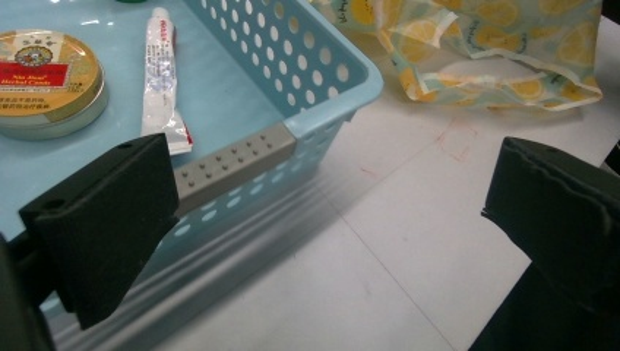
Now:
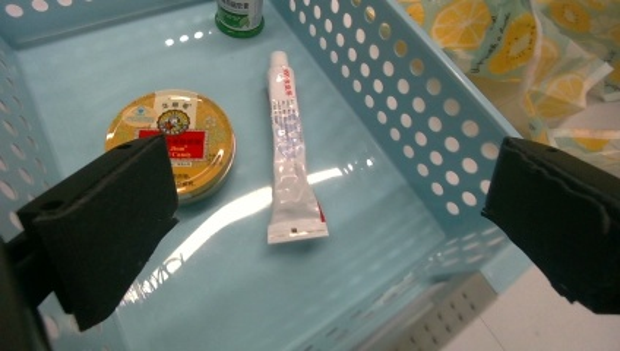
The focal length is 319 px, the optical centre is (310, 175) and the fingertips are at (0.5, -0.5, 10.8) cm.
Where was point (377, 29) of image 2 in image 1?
out of view
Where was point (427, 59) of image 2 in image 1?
out of view
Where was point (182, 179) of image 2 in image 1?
[36, 101]
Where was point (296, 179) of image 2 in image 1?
[164, 108]
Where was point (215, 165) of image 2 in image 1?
[76, 92]
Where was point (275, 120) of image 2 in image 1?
[148, 61]
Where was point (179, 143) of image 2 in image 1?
[38, 74]
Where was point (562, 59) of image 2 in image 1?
[408, 1]
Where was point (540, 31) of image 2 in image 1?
out of view
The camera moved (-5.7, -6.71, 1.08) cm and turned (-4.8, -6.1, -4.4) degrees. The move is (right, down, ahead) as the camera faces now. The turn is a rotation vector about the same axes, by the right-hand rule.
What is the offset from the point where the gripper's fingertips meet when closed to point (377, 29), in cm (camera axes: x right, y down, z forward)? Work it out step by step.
Same point in image 1: out of view, so can't triangulate
Depth ≈ 18.7 cm
Right of the camera = (x − centre x) × depth ÷ focal length = (377 − 310) × 18.7 ÷ 319 = 3.9 cm
Down from the camera = (y − centre y) × depth ÷ focal length = (29 − 175) × 18.7 ÷ 319 = -8.6 cm
From the fingertips = (right, down, depth) − fingertips = (3.9, -8.6, 18.7) − (0.5, -0.5, 10.8) = (3.4, -8.1, 7.9) cm
Would closing now pinch that exact spot? no
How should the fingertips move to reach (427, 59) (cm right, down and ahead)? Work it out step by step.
Same point in image 1: out of view, so can't triangulate
Depth ≈ 16.7 cm
Right of the camera = (x − centre x) × depth ÷ focal length = (427 − 310) × 16.7 ÷ 319 = 6.1 cm
Down from the camera = (y − centre y) × depth ÷ focal length = (59 − 175) × 16.7 ÷ 319 = -6.1 cm
From the fingertips = (right, down, depth) − fingertips = (6.1, -6.1, 16.7) − (0.5, -0.5, 10.8) = (5.6, -5.6, 5.9) cm
Would closing now pinch that exact spot? no
